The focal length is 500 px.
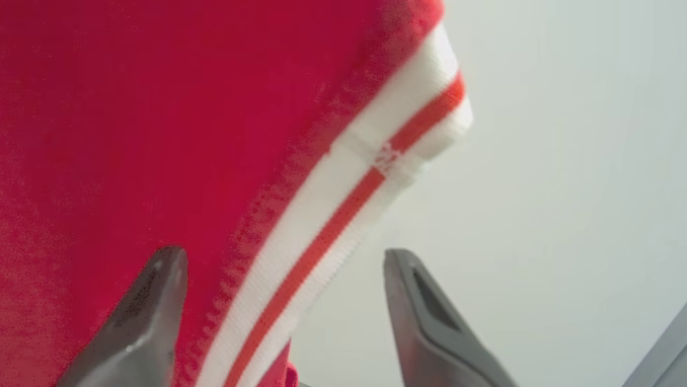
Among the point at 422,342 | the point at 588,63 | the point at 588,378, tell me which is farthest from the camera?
the point at 588,378

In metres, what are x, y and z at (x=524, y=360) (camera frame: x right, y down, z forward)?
(0.225, 0.210, 0.649)

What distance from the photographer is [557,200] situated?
0.581 meters

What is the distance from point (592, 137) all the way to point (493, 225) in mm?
134

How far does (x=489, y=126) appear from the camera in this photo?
1.852 ft

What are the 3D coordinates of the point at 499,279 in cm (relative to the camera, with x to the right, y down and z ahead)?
(18.3, 10.3, 62.1)

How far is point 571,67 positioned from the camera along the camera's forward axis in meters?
0.533

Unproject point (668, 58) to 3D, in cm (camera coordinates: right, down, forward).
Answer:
(30.4, -12.7, 51.8)

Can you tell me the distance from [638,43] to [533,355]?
1.212 feet

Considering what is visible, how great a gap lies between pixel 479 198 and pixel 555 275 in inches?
5.03

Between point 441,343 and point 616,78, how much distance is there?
53.1 cm

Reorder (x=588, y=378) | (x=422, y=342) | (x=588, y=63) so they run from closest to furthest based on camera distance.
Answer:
(x=422, y=342), (x=588, y=63), (x=588, y=378)

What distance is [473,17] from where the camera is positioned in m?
0.528

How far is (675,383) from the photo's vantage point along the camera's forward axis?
0.628 meters

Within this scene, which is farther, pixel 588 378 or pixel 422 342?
pixel 588 378

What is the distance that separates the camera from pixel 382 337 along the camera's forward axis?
66.8cm

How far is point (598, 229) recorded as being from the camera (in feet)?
1.917

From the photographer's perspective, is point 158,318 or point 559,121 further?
point 559,121

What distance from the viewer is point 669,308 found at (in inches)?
23.63

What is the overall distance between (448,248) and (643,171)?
0.211 meters

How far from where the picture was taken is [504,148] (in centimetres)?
57.0

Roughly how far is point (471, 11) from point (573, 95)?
0.133 meters
